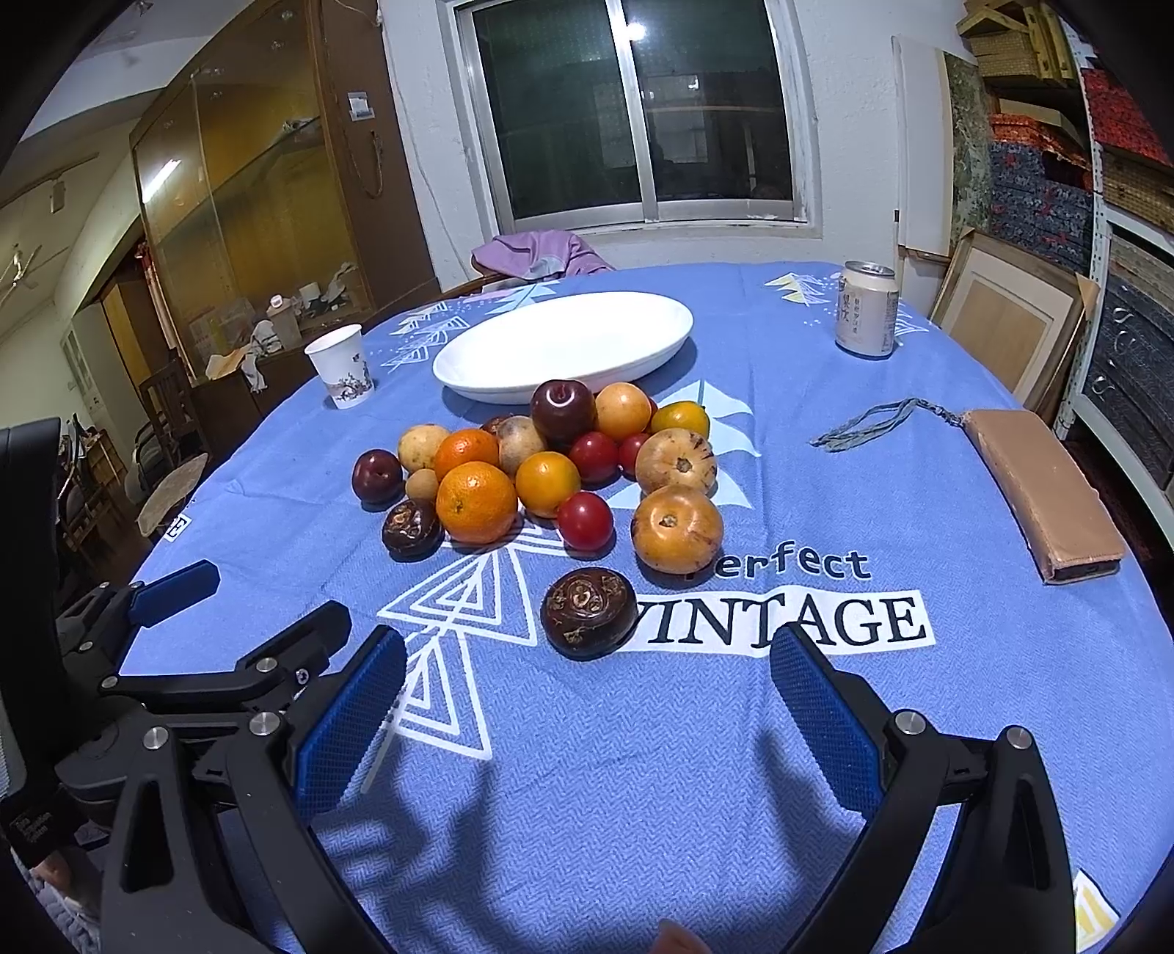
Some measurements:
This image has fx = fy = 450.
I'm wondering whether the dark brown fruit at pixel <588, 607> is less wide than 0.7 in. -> No
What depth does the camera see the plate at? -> It's roughly 18.2 in from the lens.
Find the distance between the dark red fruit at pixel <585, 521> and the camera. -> I'd say 9.1 in.
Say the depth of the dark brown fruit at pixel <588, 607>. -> The depth is 7.5 in.
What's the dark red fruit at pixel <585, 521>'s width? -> It's about 1.1 in across.
